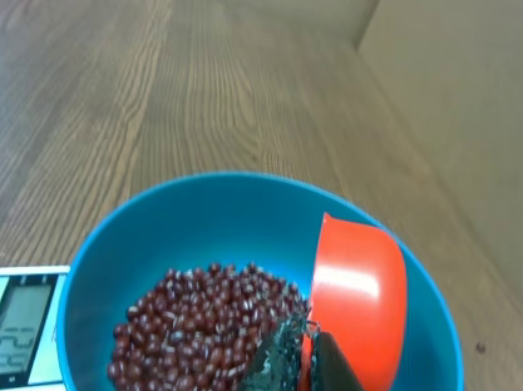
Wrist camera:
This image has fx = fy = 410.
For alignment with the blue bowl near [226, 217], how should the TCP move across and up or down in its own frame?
Move the gripper 5.0 centimetres to the left and 3.5 centimetres down.
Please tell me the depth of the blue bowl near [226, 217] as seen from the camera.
Maybe 23.6 centimetres.
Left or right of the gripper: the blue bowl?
Left, as far as I can tell.
